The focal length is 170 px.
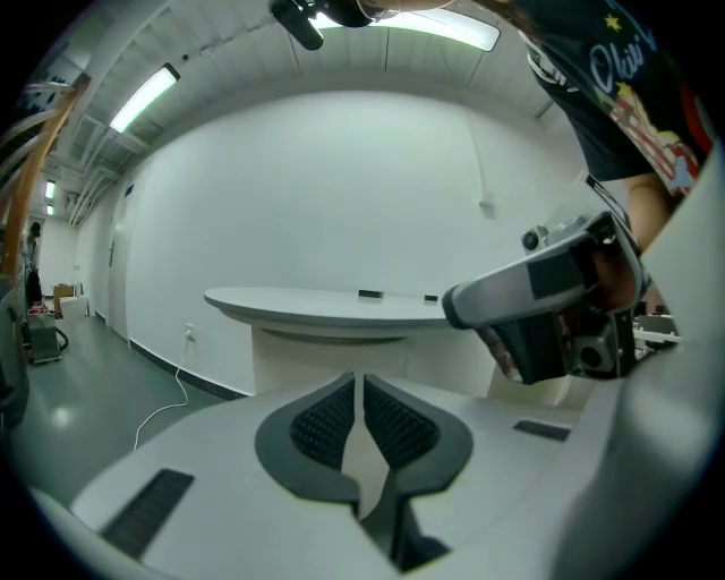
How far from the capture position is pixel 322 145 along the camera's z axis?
31.92 inches

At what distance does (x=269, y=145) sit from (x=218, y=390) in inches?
63.24

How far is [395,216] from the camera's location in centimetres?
80.3

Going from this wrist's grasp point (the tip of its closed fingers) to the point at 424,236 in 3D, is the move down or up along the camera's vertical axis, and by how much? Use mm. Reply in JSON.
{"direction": "up", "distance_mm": 320}

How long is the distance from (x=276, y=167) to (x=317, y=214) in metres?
0.445

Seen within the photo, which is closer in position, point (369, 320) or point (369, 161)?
point (369, 320)

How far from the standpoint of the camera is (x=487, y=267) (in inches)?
31.13

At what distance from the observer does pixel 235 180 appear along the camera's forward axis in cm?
82.9

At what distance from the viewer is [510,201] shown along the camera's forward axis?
782mm

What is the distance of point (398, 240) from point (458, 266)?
33.5 centimetres

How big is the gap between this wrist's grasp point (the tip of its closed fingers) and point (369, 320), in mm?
62

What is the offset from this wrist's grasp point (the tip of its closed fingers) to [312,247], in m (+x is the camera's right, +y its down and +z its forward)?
(-0.265, -0.264, 0.705)

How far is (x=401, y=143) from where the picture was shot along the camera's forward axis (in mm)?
800

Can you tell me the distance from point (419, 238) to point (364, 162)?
521mm

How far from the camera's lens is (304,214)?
815mm

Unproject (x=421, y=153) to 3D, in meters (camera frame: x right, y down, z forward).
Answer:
(0.335, -0.784, 0.797)

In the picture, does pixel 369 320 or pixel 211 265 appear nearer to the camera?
pixel 369 320

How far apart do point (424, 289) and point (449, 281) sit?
0.453 feet

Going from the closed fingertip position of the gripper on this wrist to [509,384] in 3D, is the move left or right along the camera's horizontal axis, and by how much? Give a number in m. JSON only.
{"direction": "right", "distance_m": 0.500}

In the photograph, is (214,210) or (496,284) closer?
(496,284)

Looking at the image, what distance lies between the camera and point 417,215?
80.0cm

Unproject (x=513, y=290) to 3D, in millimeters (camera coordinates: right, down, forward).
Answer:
(74, 0, 68)

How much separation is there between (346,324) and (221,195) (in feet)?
4.272

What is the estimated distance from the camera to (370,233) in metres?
0.807

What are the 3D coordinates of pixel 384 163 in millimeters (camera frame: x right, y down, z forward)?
(114, -689, 803)

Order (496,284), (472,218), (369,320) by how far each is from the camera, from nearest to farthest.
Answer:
(496,284) → (369,320) → (472,218)

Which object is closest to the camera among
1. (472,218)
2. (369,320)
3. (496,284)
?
(496,284)
